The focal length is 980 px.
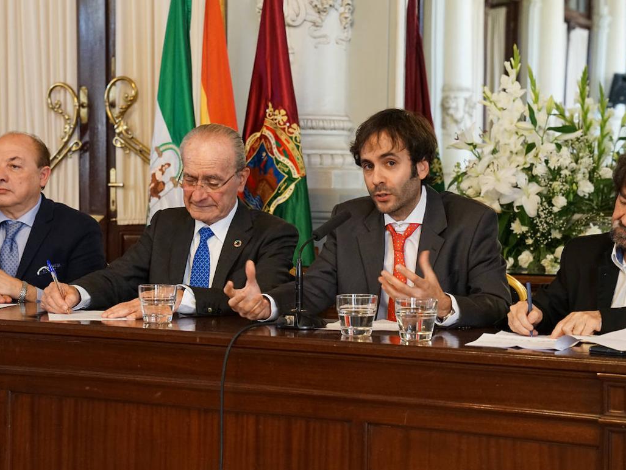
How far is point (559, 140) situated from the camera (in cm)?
386

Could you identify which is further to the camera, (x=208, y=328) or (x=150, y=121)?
(x=150, y=121)

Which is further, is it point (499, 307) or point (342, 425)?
point (499, 307)

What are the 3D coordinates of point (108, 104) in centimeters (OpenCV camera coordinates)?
(-105, -67, 506)

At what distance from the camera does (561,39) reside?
17.1ft

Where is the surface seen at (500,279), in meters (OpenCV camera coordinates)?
(0.55, 0.13, 2.89)

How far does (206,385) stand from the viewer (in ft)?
7.84

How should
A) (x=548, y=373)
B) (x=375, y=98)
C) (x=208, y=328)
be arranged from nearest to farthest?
(x=548, y=373)
(x=208, y=328)
(x=375, y=98)

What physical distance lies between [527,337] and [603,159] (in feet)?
6.86

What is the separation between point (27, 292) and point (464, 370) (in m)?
1.66

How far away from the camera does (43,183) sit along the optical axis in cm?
372

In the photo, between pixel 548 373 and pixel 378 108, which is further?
pixel 378 108

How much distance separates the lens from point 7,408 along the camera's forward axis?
2634 millimetres

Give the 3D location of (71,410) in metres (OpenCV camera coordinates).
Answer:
(-0.63, 0.45, 2.55)

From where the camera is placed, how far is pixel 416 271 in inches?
118

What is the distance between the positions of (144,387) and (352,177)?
2.36 m

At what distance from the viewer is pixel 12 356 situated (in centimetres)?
264

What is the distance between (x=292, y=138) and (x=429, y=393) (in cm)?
231

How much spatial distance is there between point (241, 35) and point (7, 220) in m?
1.72

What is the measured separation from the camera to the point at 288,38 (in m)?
4.64

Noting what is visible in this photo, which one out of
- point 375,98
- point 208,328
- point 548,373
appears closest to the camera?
point 548,373

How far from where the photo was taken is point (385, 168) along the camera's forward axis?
3.01 meters

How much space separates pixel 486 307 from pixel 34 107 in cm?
330
